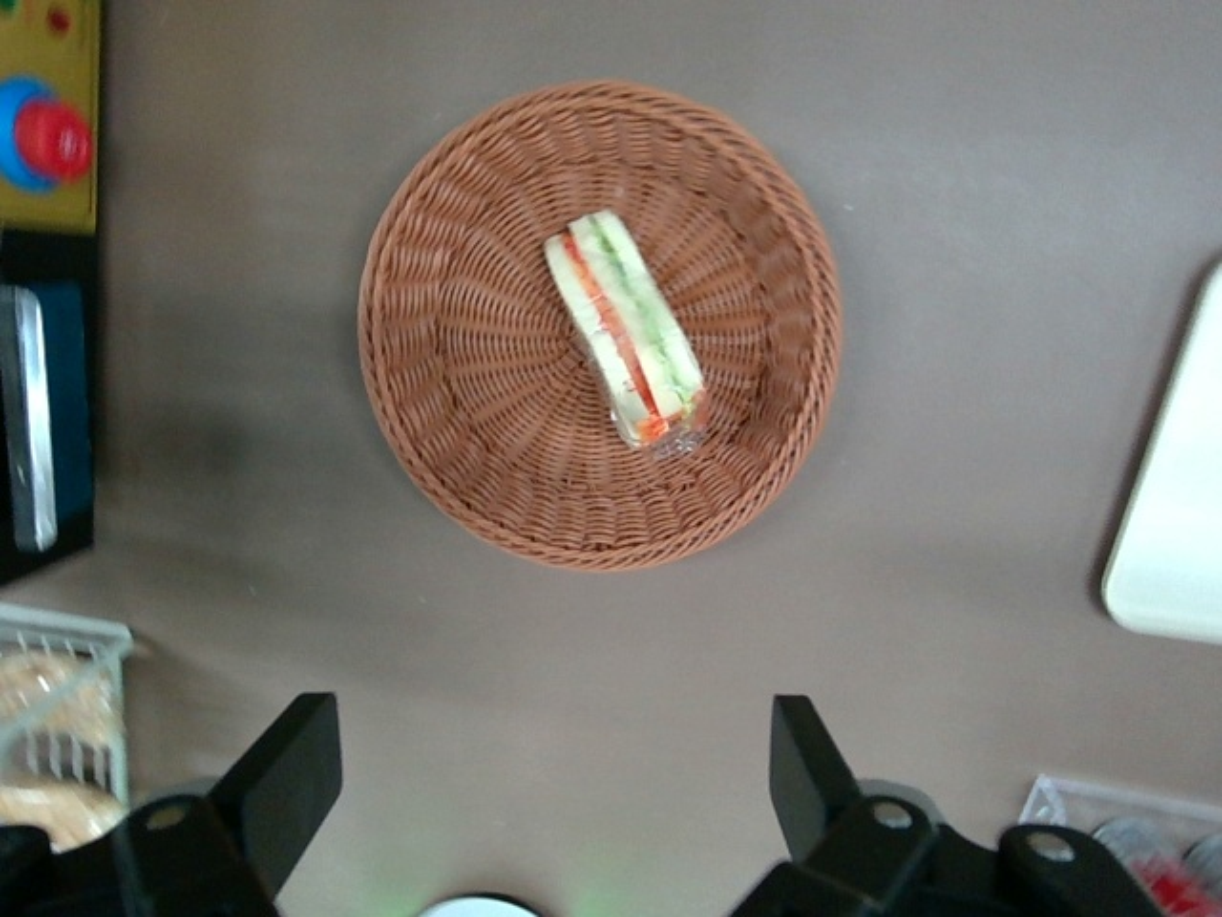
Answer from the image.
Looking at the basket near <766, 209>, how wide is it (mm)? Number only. 292
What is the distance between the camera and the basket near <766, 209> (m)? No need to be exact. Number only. 0.43
